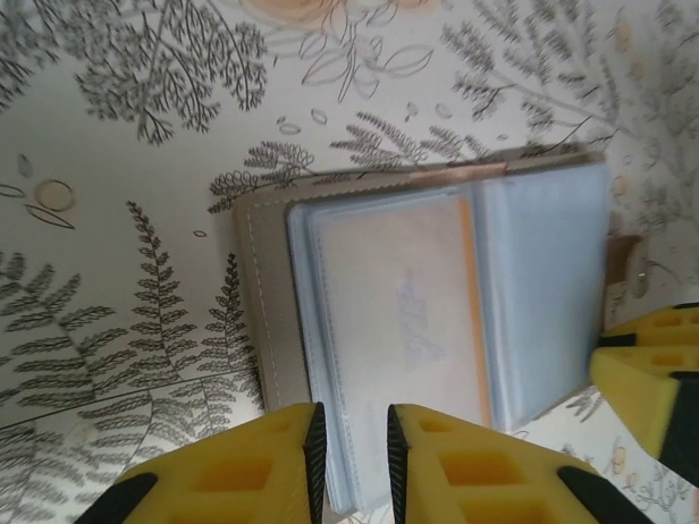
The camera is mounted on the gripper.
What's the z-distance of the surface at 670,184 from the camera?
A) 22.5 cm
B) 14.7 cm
A)

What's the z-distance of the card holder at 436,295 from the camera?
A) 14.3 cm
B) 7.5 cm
A)

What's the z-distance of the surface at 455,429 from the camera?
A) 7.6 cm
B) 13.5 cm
A)

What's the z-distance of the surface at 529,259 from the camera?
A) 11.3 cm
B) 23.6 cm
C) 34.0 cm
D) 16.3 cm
D)

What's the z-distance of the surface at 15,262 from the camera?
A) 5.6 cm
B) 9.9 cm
B)

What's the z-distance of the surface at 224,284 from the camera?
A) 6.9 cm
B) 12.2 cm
B)

